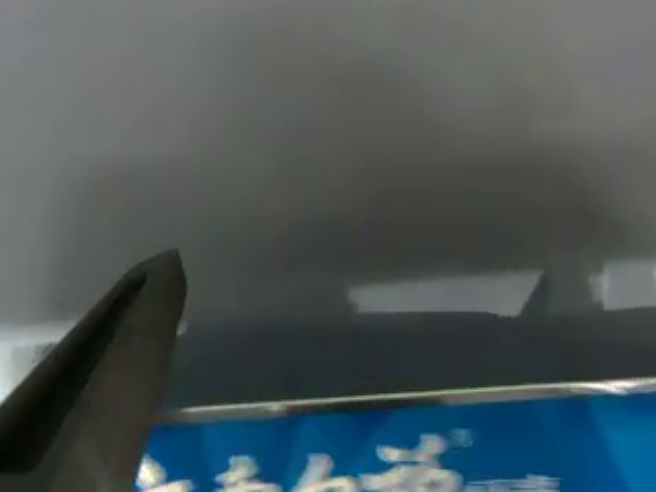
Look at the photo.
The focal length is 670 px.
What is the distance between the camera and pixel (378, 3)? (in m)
0.19m.
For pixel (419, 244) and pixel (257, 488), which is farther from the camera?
Pixel (419, 244).
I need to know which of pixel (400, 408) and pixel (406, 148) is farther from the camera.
Pixel (406, 148).
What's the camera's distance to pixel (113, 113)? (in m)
0.18m.
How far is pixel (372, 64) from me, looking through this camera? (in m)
0.18m.
